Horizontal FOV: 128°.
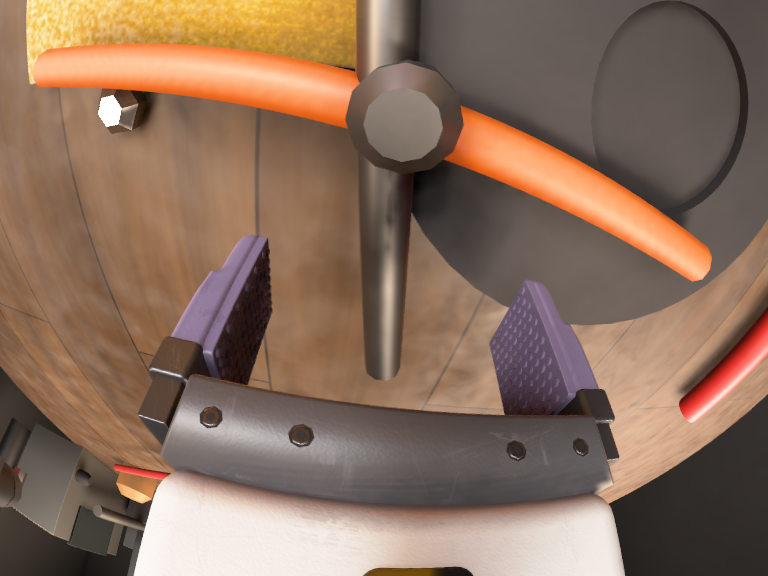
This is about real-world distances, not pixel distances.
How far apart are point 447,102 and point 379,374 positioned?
140 millimetres

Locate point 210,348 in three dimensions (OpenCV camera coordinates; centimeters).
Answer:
(-4.2, 1.5, 7.6)

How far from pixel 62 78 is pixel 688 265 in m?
0.288

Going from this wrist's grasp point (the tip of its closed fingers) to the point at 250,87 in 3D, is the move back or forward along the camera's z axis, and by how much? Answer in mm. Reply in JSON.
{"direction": "back", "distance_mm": 40}

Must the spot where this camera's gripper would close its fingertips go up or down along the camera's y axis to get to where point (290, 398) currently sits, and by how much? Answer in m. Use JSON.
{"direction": "down", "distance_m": 0.018}

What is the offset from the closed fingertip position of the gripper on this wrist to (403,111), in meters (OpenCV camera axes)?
(0.001, -0.047, -0.054)

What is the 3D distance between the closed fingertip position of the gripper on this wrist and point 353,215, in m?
0.064

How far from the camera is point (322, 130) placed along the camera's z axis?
14.7cm

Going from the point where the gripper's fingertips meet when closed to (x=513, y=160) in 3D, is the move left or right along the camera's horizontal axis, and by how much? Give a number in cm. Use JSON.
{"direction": "right", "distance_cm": 3.8}

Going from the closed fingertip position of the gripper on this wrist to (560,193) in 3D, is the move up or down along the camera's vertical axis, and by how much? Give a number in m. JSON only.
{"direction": "up", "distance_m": 0.036}

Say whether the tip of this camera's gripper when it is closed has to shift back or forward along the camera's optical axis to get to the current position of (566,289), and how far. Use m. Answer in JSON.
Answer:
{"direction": "forward", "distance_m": 0.030}

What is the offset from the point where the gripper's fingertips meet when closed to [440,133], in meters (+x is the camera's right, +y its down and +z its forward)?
(0.011, -0.042, -0.051)

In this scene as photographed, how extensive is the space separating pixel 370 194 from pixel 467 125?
40mm

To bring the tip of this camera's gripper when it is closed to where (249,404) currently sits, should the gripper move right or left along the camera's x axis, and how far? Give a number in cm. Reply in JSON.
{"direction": "left", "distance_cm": 2.9}

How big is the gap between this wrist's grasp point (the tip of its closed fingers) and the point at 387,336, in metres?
0.034

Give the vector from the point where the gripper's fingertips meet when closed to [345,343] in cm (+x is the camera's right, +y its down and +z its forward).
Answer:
(-3.1, 3.7, 11.3)

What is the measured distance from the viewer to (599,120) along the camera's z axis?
106mm

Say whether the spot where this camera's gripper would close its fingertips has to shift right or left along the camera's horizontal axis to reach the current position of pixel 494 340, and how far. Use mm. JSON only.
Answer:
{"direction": "right", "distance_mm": 44}

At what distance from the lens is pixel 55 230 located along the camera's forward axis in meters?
0.179

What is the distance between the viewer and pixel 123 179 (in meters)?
0.158
